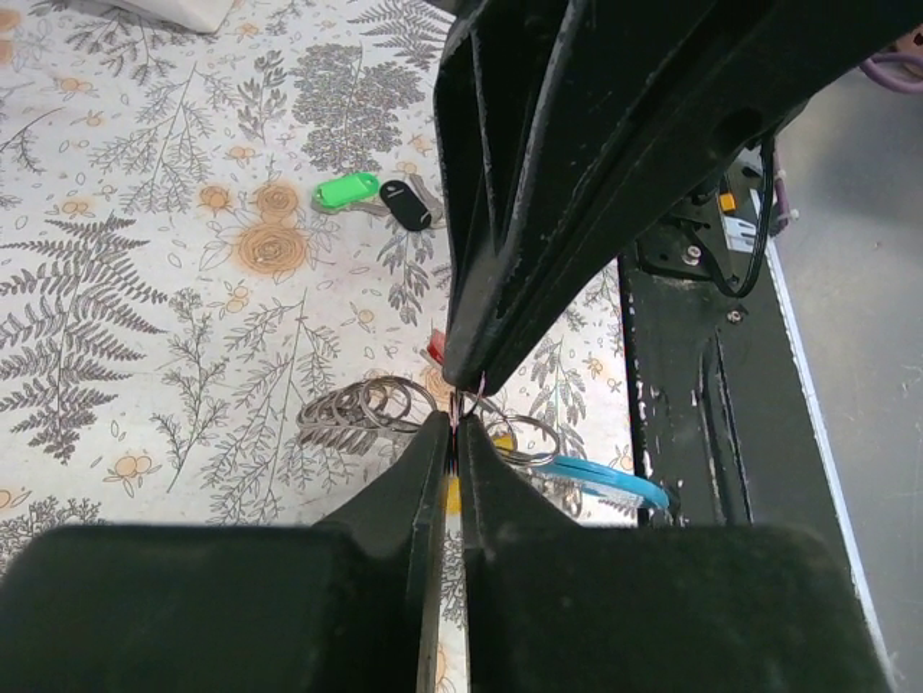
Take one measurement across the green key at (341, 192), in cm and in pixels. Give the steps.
Actual size ≈ 4.7 cm
Endpoints: (316, 200), (378, 181)
Size in the image = √((378 − 316)² + (200 − 181)²) = 65 px
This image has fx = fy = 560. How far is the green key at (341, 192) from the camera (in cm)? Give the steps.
Depth = focal length × actual size ÷ size in the image = 560 × 4.7 ÷ 65 = 40.5 cm
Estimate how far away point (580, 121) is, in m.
0.09
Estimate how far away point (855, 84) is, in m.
0.59
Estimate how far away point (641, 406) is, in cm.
34.4
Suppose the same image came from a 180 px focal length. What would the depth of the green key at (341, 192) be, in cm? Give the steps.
Depth = focal length × actual size ÷ size in the image = 180 × 4.7 ÷ 65 = 13.0 cm
